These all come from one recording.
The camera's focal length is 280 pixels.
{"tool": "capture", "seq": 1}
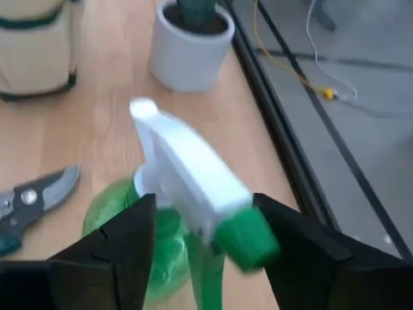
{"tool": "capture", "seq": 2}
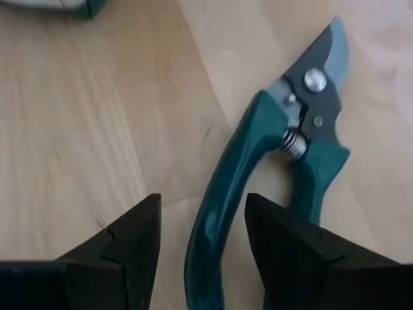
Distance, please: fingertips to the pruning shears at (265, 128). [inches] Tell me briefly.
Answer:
Close to 1.7 inches.
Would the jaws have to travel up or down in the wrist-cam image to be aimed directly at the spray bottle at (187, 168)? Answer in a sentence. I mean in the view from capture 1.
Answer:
Shift up.
